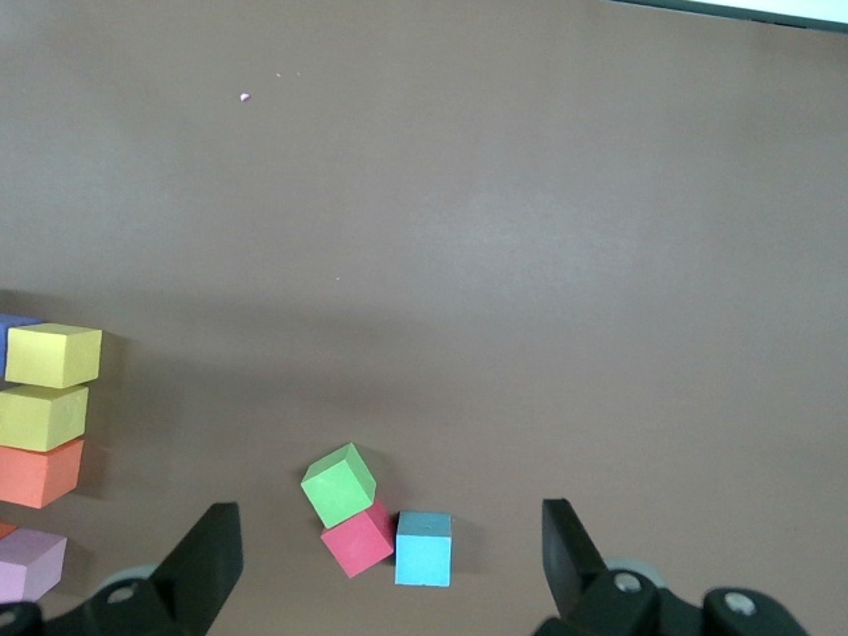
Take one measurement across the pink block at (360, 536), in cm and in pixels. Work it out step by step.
Physical size ≈ 5.8 cm
Edges: (350, 519), (376, 562)
Size in pixels = sqrt((376 - 350)^2 + (562 - 519)^2) = 50 px
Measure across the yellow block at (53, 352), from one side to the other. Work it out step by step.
Physical size ≈ 7.3 cm
Edges: (51, 387), (55, 324)
Size in pixels = sqrt((55 - 51)^2 + (387 - 324)^2) = 63 px
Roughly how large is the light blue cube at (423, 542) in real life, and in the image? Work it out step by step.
Physical size ≈ 7.9 cm
Edges: (423, 512), (423, 584)
Size in pixels = 584 - 512 = 72 px
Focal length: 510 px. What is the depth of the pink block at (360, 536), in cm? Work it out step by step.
Distance from the camera = focal length * physical size / size in pixels = 510 * 5.8 / 50 = 59.2 cm
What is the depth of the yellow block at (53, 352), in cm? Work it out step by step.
Distance from the camera = focal length * physical size / size in pixels = 510 * 7.3 / 63 = 59.1 cm
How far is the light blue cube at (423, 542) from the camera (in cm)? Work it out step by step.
Distance from the camera = focal length * physical size / size in pixels = 510 * 7.9 / 72 = 56.0 cm
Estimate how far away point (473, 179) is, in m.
0.588
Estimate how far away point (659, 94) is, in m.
0.578
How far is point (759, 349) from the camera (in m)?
0.602
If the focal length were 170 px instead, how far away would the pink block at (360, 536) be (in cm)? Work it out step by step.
Distance from the camera = focal length * physical size / size in pixels = 170 * 5.8 / 50 = 19.7 cm
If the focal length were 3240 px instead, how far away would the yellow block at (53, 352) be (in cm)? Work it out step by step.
Distance from the camera = focal length * physical size / size in pixels = 3240 * 7.3 / 63 = 375.4 cm
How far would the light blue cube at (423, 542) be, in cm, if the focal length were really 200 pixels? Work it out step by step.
Distance from the camera = focal length * physical size / size in pixels = 200 * 7.9 / 72 = 21.9 cm
